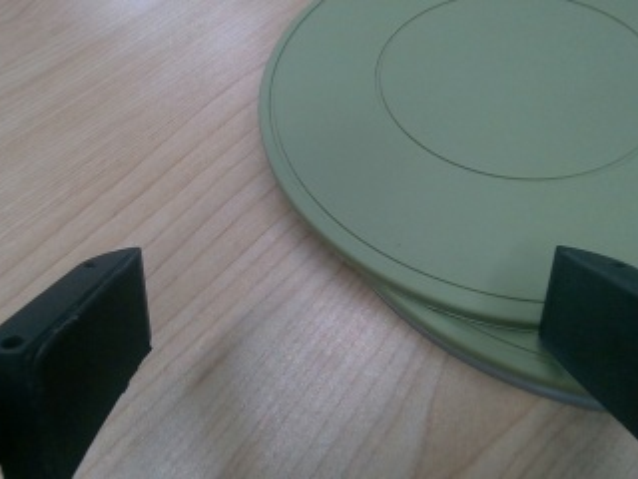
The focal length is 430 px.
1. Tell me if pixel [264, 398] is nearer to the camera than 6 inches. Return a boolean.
True
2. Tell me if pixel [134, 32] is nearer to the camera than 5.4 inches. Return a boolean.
False
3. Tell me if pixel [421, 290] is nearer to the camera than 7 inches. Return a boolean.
True
